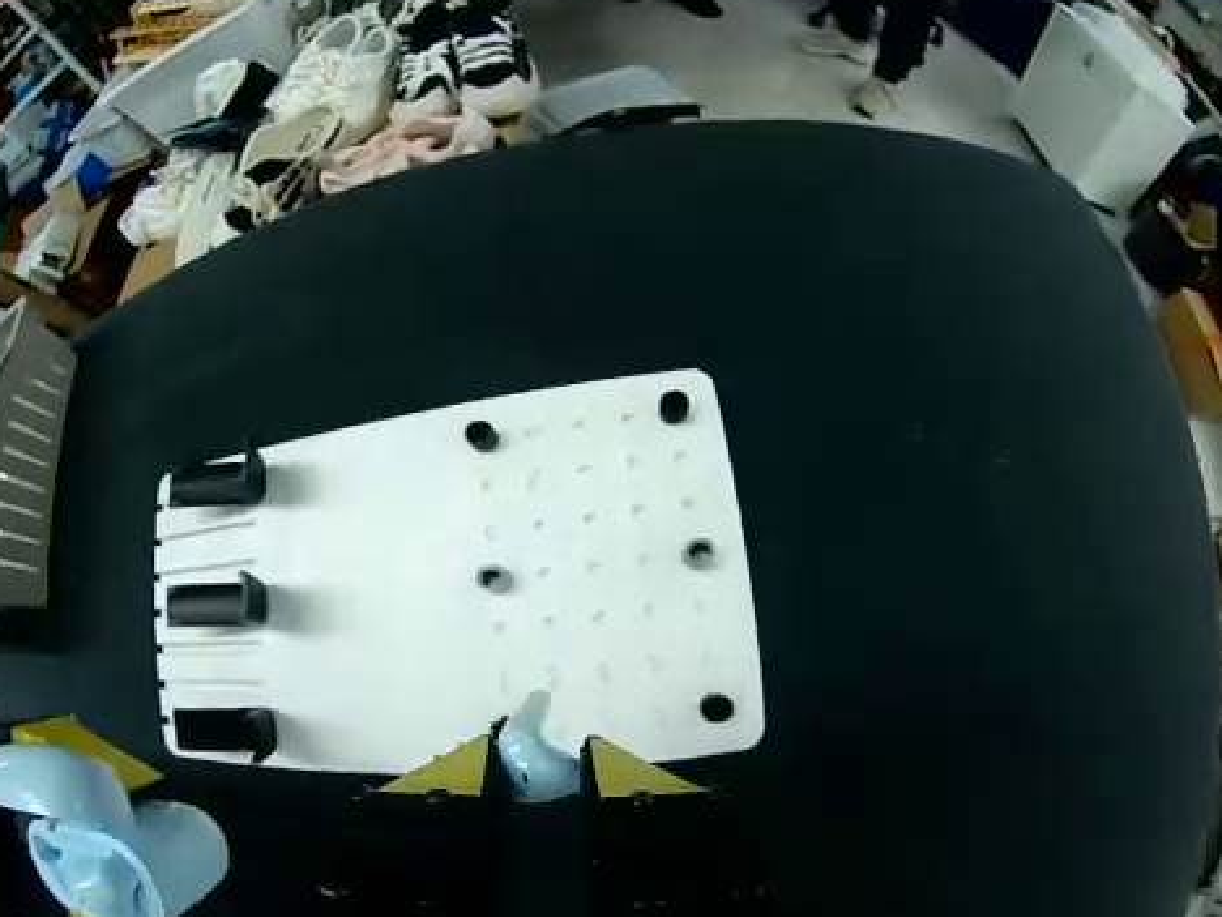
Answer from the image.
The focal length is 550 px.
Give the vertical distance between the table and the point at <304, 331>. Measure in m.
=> 0.000
